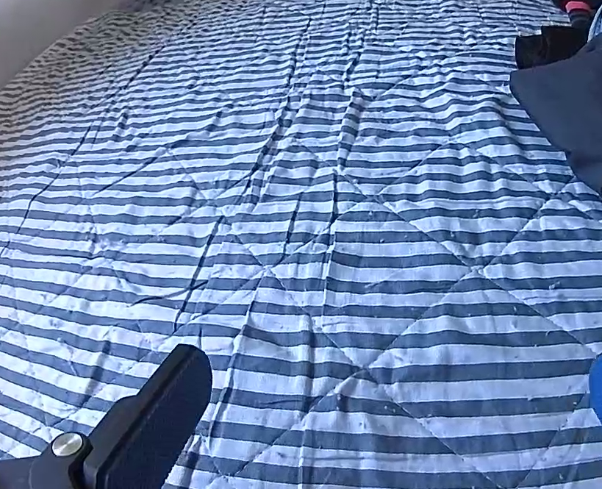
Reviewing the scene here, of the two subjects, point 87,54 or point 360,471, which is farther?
point 87,54

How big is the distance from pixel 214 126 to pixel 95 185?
0.15m

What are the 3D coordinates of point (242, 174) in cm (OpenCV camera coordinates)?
(-5.4, -6.3, 41.4)

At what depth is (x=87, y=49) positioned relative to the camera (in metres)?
0.81

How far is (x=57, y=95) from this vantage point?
26.76 inches

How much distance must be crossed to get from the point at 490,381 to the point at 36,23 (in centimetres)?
113.1

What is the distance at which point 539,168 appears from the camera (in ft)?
1.13

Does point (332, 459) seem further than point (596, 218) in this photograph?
No

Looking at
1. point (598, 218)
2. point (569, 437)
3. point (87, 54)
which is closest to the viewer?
point (569, 437)

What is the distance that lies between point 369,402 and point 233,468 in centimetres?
8.8

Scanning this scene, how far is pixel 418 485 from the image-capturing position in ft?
0.69

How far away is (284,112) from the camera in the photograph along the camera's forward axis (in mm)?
466

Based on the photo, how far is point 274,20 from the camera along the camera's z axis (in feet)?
2.25

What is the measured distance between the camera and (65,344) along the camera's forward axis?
32.1cm

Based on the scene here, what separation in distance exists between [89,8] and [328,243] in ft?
3.61

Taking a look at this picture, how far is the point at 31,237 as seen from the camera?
425mm

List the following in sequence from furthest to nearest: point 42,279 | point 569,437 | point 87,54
point 87,54 > point 42,279 > point 569,437

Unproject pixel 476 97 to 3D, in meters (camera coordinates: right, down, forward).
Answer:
(0.178, -0.153, 0.427)

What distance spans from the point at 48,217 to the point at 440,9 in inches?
24.60

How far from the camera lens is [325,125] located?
0.44 metres

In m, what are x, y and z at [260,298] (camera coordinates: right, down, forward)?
(-0.029, 0.037, 0.315)

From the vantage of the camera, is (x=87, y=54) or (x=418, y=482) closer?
(x=418, y=482)

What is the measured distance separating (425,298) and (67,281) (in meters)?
0.30
